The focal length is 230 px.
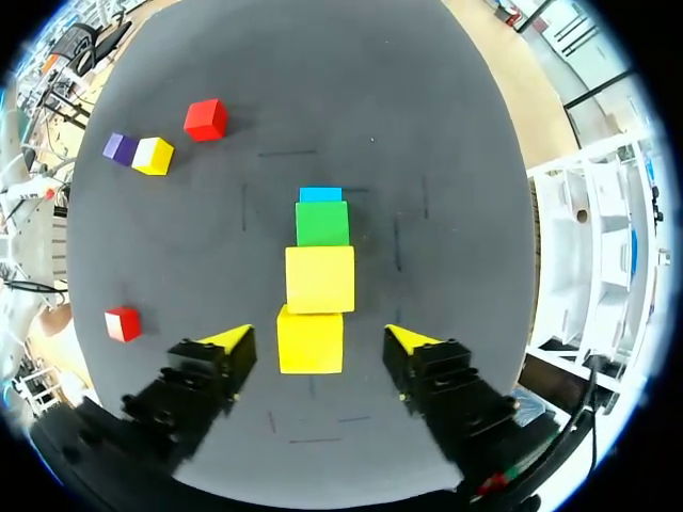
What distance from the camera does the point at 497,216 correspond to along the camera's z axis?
198 millimetres

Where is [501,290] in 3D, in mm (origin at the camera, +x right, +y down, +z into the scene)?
(198, 48, 198)

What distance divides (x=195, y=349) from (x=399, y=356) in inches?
3.29

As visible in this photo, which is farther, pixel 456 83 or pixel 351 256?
pixel 456 83

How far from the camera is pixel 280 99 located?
0.603ft

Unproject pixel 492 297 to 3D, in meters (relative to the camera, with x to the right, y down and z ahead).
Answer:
(0.183, 0.054, 0.197)

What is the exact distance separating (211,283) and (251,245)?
0.167 feet

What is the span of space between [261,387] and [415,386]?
0.567 feet

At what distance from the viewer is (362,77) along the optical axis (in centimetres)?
18.9

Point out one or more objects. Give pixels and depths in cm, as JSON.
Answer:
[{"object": "green cube", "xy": [321, 223], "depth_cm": 12.8}, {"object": "blue cube", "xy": [318, 194], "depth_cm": 15.7}]

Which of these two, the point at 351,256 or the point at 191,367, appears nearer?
the point at 191,367

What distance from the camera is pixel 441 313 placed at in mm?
193

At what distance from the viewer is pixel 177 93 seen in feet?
0.577

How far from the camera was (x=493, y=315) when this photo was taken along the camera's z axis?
19.8 cm

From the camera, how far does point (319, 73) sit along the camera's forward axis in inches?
7.33

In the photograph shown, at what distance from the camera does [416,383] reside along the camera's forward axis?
0.218 ft

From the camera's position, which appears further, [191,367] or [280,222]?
[280,222]

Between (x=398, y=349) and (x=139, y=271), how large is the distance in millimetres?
244
